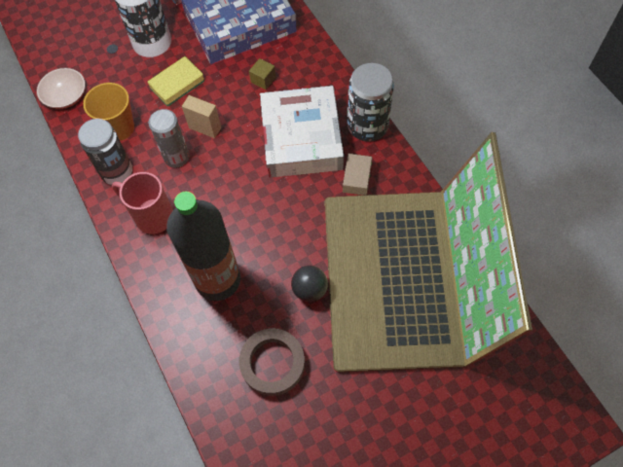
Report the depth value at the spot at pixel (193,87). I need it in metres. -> 1.4 meters
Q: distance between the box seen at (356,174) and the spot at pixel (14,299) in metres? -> 1.5 meters
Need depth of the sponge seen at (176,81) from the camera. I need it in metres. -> 1.4 meters
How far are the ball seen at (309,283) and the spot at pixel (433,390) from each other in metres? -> 0.3 meters
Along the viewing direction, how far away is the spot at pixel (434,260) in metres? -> 1.2 meters
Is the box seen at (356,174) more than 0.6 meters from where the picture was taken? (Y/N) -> Y
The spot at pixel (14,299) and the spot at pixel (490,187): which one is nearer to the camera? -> the spot at pixel (490,187)
